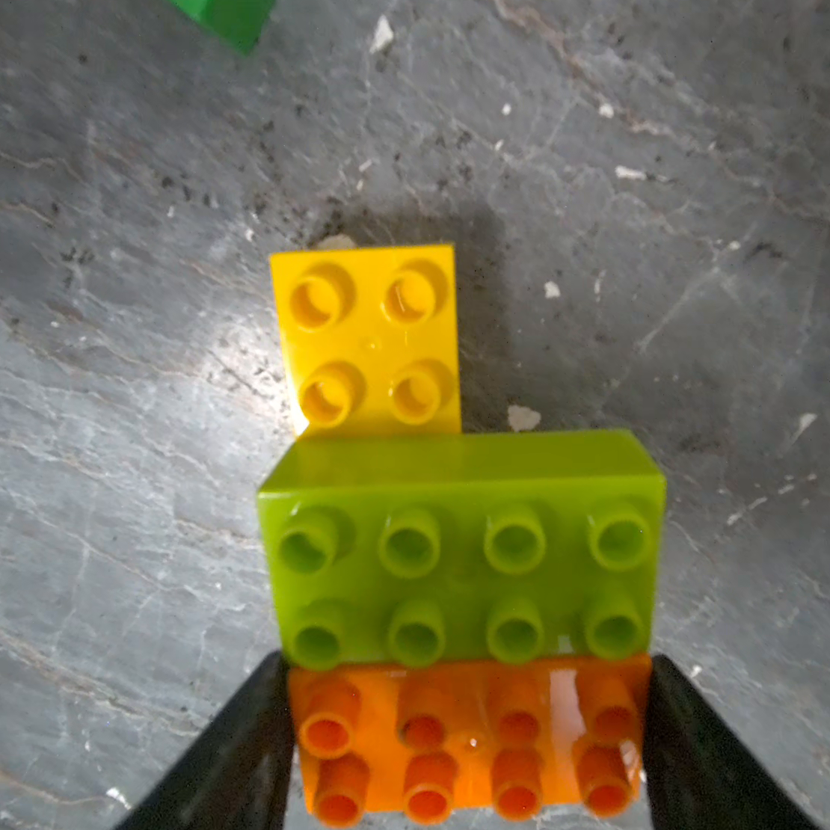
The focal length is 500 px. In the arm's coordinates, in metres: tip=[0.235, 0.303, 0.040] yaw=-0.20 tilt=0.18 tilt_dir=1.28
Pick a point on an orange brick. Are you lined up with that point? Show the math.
Orange brick: pixel (465, 742)
Where the gripper would land: (479, 677)
Gap right in the picture ≈ -0.002 m
Gap up in the picture ≈ -0.006 m
Picture right, in the arm's axes = (cos(yaw), sin(yaw)) = (cos(-0.20), sin(-0.20)) = (0.980, -0.199)
Picture up, in the arm's axes = (-sin(yaw), cos(yaw)) = (0.199, 0.980)
Move = gap right × picture right + gap up × picture up = -0.002 × (0.980, -0.199) + (-0.006) × (0.199, 0.980) = (-0.003, -0.005) m
Target = tip + move = (0.235, 0.303) + (-0.003, -0.005) = (0.232, 0.298) m
Length of the move = √((-0.003)² + (-0.005)²) = 0.006 m
Lined up (within 0.02 m)? 0.006 < 0.02, so yes
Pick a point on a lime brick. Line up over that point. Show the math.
Lime brick: pixel (462, 546)
Where the gripper would land: (479, 677)
Gap right in the picture ≈ -0.003 m
Gap up in the picture ≈ 0.030 m
Picture right, in the arm's axes = (cos(yaw), sin(yaw)) = (cos(-0.20), sin(-0.20)) = (0.980, -0.199)
Picture up, in the arm's axes = (-sin(yaw), cos(yaw)) = (0.199, 0.980)
Move = gap right × picture right + gap up × picture up = -0.003 × (0.980, -0.199) + 0.030 × (0.199, 0.980) = (0.003, 0.030) m
Target = tip + move = (0.235, 0.303) + (0.003, 0.030) = (0.238, 0.333) m
Length of the move = √(0.003² + 0.030²) = 0.030 m
Lined up already (within 0.02 m)? 0.030 ≥ 0.02, so no
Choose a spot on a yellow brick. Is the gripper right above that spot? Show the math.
Yellow brick: pixel (370, 336)
Where the gripper would land: (479, 677)
Gap right in the picture ≈ -0.019 m
Gap up in the picture ≈ 0.059 m
Picture right, in the arm's axes = (cos(yaw), sin(yaw)) = (cos(-0.20), sin(-0.20)) = (0.980, -0.199)
Picture up, in the arm's axes = (-sin(yaw), cos(yaw)) = (0.199, 0.980)
Move = gap right × picture right + gap up × picture up = -0.019 × (0.980, -0.199) + 0.059 × (0.199, 0.980) = (-0.007, 0.062) m
Target = tip + move = (0.235, 0.303) + (-0.007, 0.062) = (0.228, 0.365) m
Length of the move = √((-0.007)² + 0.062²) = 0.062 m
Lined up (within 0.02 m)? 0.062 ≥ 0.02, so no
